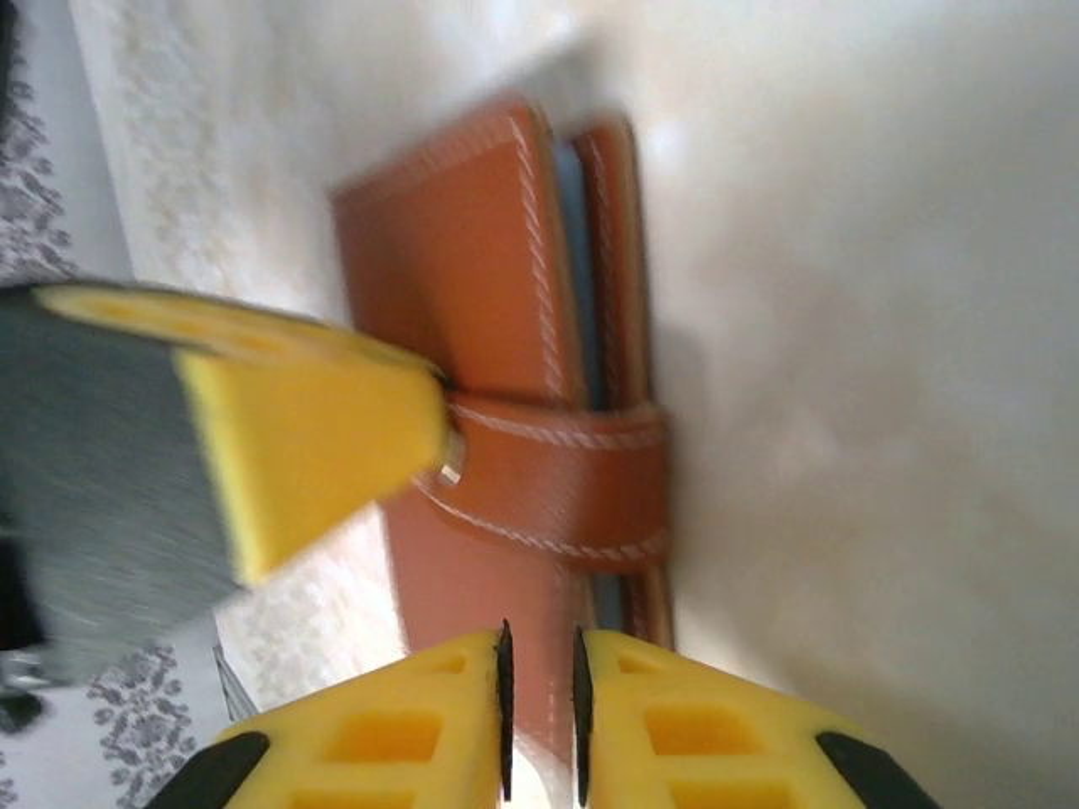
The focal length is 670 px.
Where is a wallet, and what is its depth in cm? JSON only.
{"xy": [493, 245], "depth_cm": 9.5}
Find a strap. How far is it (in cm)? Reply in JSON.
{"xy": [567, 484], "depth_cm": 9.2}
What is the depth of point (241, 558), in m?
0.093
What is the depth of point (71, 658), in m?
0.096
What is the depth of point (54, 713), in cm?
55.9
